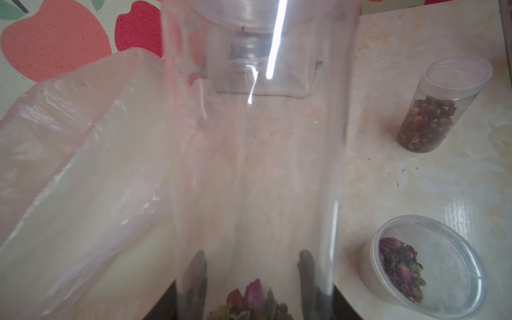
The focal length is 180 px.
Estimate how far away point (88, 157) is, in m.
0.103
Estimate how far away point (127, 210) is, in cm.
11.1
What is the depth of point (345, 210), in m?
0.279
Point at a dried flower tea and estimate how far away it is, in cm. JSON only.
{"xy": [427, 122], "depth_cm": 24.1}
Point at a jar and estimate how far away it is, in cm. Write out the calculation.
Location: (456, 76)
Edges: (418, 84), (461, 116)
Size in pixels = sqrt((461 - 418)^2 + (116 - 84)^2) = 54 px
Actual size ≈ 6.4 cm
Depth = focal length * actual size / size in pixels = 180 * 6.4 / 54 = 21.3 cm
